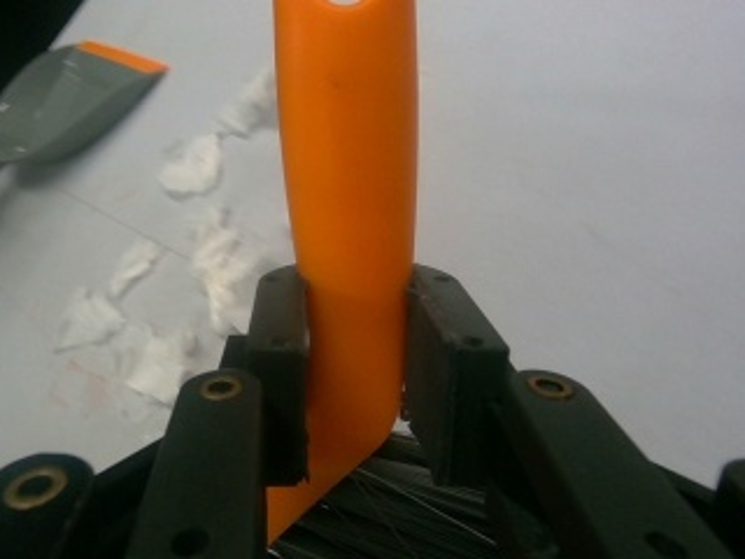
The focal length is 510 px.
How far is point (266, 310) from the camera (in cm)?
8.7
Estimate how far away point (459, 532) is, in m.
0.173
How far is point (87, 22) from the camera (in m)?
0.535
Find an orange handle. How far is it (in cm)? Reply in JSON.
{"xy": [345, 45], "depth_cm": 7.9}
